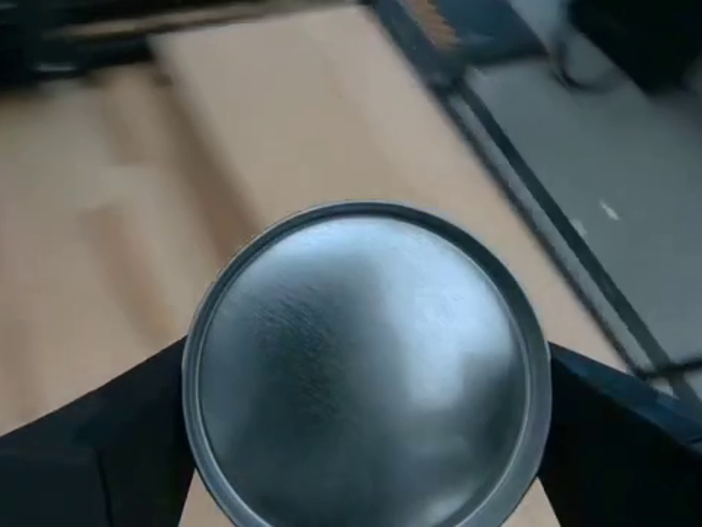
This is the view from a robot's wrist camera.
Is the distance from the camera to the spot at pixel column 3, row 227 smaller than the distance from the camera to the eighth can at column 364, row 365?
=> No
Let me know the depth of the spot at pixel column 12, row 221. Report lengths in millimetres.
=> 316 mm
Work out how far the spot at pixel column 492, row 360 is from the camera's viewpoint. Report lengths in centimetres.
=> 9.1 cm
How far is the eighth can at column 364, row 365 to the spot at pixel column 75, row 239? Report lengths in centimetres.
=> 31.1 cm
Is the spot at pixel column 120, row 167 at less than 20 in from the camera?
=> Yes
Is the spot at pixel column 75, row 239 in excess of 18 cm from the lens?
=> Yes
